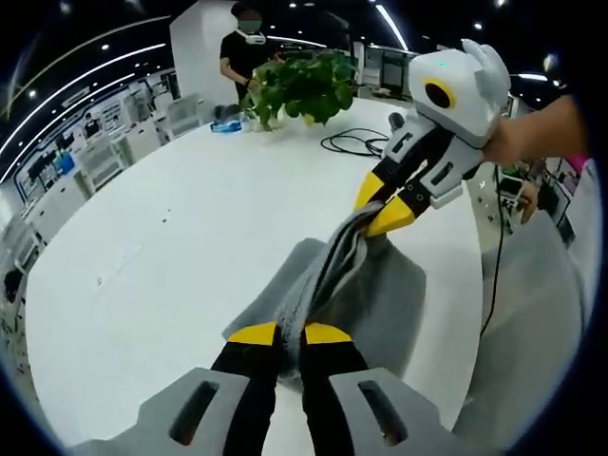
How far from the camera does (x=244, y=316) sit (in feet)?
0.684

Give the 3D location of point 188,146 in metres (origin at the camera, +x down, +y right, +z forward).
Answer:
(-0.340, -0.442, 0.667)

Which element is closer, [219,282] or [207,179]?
[219,282]

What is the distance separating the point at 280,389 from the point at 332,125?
0.839 metres

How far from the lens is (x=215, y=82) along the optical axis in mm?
2417

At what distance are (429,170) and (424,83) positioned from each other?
0.078 m

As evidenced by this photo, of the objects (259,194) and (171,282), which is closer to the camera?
(171,282)

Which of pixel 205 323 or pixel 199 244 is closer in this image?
pixel 205 323

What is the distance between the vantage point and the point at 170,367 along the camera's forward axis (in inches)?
6.54

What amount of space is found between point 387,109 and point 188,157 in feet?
4.131

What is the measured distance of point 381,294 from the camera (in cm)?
22.5

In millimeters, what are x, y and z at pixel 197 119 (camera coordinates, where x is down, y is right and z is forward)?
(-1560, -1414, 2213)

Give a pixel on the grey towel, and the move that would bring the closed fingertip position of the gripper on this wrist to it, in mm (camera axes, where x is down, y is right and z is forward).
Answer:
[328, 294], offset (-9, 22, 5)

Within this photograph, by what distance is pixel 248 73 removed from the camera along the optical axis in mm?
1058

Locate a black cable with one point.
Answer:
[356,142]

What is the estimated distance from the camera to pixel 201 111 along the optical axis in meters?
2.222

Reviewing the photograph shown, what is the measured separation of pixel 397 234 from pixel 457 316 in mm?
171

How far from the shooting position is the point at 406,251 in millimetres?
285

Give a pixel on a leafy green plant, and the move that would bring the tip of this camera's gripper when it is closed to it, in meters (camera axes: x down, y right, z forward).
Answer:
[304, 87], offset (-0.479, 0.019, 0.365)

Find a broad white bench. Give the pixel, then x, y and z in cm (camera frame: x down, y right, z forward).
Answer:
(189, 247), at (2.6, -18.4, 30.3)

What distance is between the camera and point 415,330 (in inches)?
7.76
